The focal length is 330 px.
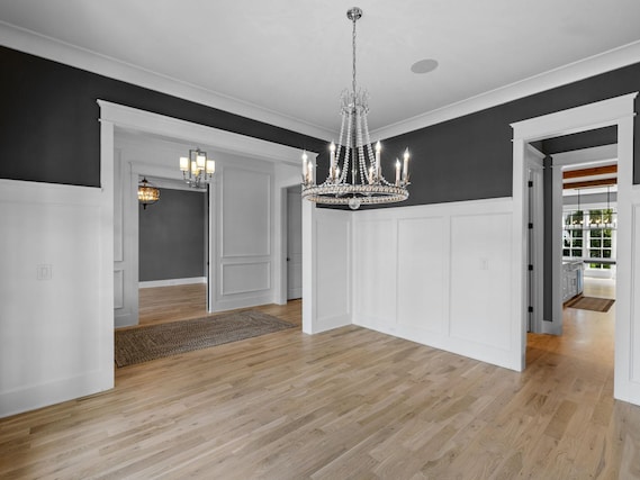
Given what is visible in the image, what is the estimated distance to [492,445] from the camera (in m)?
2.18

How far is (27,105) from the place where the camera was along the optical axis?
269 centimetres

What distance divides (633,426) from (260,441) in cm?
274

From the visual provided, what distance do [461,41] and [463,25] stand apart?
8.3 inches

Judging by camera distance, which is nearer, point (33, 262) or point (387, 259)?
point (33, 262)

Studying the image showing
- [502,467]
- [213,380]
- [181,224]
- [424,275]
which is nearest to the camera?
[502,467]

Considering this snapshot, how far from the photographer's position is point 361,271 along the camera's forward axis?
5136 millimetres

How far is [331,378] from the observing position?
128 inches

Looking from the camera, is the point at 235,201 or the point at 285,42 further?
the point at 235,201

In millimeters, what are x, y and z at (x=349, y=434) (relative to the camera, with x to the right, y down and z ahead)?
(212, 1393, 2330)

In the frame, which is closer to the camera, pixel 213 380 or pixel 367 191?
pixel 367 191

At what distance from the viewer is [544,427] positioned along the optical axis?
2.38 meters

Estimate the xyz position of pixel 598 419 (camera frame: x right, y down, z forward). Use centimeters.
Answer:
(215, 139, 248)

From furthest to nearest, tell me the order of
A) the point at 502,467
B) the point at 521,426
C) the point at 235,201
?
the point at 235,201 > the point at 521,426 > the point at 502,467

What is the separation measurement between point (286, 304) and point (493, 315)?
14.1 ft

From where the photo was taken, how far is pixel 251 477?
191cm

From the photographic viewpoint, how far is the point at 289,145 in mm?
4447

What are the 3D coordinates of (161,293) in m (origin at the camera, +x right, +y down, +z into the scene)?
(-3.92, 1.33, 8.11)

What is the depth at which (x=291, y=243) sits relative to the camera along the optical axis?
24.8 feet

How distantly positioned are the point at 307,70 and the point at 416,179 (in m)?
2.06

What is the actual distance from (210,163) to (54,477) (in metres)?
4.14

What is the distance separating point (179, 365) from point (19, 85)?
293cm

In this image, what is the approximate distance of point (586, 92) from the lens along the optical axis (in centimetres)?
302
